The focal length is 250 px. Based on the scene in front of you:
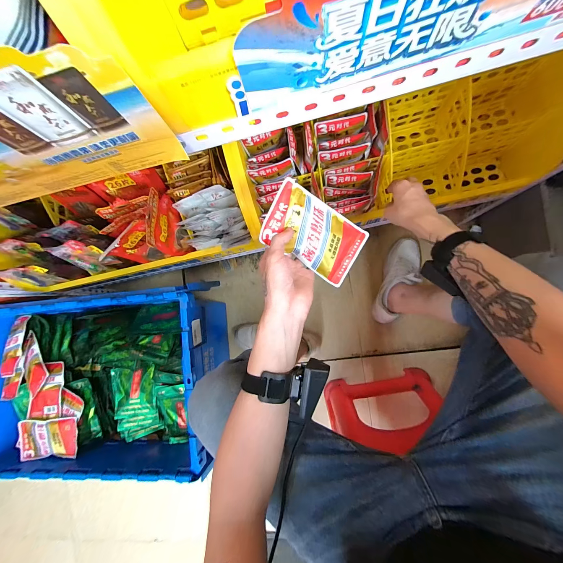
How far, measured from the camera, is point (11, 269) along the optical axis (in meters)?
0.549

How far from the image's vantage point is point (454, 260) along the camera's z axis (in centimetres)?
34.5

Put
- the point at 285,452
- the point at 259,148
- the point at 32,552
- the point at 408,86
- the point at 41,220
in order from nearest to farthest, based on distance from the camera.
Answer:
the point at 408,86 < the point at 285,452 < the point at 259,148 < the point at 41,220 < the point at 32,552

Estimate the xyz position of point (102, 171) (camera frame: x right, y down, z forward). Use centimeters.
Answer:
(-17.4, -10.7, 24.1)

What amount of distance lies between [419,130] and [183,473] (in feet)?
3.163

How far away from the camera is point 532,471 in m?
0.321

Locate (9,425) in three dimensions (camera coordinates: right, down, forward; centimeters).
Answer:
(-73.3, 38.6, 66.7)

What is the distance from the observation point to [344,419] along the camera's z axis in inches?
25.95

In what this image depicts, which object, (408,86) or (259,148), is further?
(259,148)

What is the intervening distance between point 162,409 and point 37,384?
32.5 centimetres

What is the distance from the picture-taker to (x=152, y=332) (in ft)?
1.983

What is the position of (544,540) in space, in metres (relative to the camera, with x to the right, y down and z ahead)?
(0.334, 0.328, 0.315)

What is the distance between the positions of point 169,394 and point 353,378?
0.577 meters

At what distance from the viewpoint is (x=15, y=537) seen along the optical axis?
41.98 inches

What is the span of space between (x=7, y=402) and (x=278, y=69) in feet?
3.239

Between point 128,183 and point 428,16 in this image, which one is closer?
point 428,16

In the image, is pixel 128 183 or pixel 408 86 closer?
pixel 408 86

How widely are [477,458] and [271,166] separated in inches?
23.07

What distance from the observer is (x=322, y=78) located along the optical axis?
191mm

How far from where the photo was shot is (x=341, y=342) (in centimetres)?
85.7

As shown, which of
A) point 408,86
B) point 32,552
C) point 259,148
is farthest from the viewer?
point 32,552

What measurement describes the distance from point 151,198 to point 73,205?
0.244 metres

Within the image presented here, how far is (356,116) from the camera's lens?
47.0 centimetres
